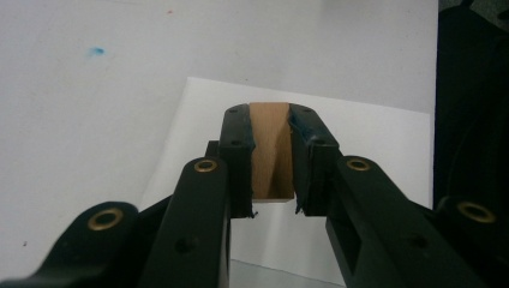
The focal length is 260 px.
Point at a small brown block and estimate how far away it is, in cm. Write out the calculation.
Pixel: (271, 149)
Edges: (270, 102), (273, 200)
Size in the image = √((273 - 270)² + (200 - 102)²) = 98 px
Physical size ≈ 3.9 cm
Distance = focal length · physical size / size in the image = 260 · 3.9 / 98 = 10.3 cm
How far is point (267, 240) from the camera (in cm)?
13.6
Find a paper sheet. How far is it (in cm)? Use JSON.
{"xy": [371, 144], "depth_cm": 14.7}
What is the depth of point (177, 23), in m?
0.188
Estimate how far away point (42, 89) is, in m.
0.181
